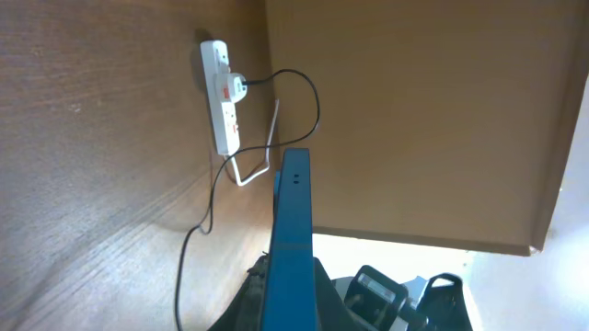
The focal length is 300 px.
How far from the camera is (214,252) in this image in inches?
22.38

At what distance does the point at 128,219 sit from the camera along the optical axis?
1.173ft

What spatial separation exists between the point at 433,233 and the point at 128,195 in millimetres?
900

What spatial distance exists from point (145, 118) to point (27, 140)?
5.77 inches

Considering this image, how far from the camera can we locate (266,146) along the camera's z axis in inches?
33.63

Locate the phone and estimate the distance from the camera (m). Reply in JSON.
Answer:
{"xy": [375, 292], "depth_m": 0.237}

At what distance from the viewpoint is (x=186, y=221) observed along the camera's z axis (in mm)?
475

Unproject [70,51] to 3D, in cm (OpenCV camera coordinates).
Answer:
(-21.7, -11.1, 28.5)

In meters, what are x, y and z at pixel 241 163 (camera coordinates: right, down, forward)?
(-0.123, -0.007, 0.685)

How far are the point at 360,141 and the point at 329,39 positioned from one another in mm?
305

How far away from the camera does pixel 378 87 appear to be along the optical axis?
0.845m

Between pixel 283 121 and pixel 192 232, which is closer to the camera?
pixel 192 232

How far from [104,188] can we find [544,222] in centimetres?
107.4

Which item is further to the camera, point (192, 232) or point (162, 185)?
point (192, 232)

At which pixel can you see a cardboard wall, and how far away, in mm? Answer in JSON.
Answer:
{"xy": [423, 119], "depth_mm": 845}

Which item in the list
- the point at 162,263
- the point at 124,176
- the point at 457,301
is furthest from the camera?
the point at 162,263

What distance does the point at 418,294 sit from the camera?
0.240 metres

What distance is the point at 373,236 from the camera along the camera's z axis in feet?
3.312

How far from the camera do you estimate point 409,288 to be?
0.245 metres
